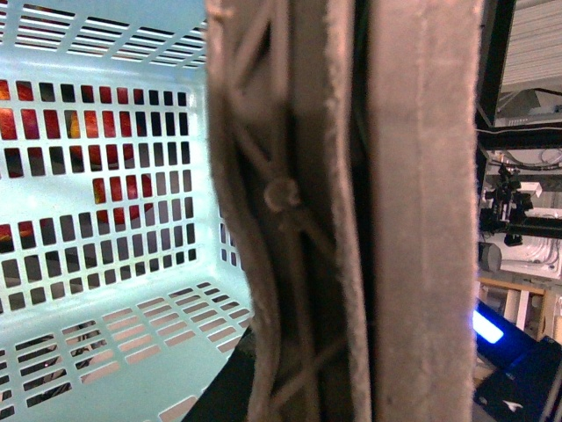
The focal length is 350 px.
[request] Roughly how far is the spot at pixel x=129, y=379 from the spot at pixel x=57, y=90 in the actual scene?
A) 214 millimetres
B) 106 millimetres
C) 432 millimetres
[reply] A)
[request] Does the spot at pixel x=85, y=301 fall at a range of less than 650 millimetres from the camera?
A) No
B) Yes
[reply] B)
[request] What's the distance from my viewpoint to the spot at pixel x=113, y=224?
A) 311 millimetres
B) 651 millimetres
C) 215 millimetres
D) 450 millimetres
[reply] A)
[request] Distance of the spot at pixel x=60, y=250 from the lens?
A) 593 millimetres
B) 287 millimetres
[reply] B)
[request] Quick one: depth of the spot at pixel x=57, y=90?
A) 80 millimetres
B) 460 millimetres
C) 143 millimetres
D) 256 millimetres
[reply] D)
[request] Measure the spot at pixel x=113, y=224 to the spot at pixel x=142, y=120, straight line.
A) 95 millimetres
B) 51 millimetres
[reply] A)
[request] Depth estimate for the spot at pixel x=142, y=120, please.
A) 962 millimetres
B) 306 millimetres
C) 543 millimetres
[reply] B)
[request] From where the camera sits, does the spot at pixel x=129, y=379 lie nearer than the spot at pixel x=140, y=20?
A) Yes
B) No
[reply] B)
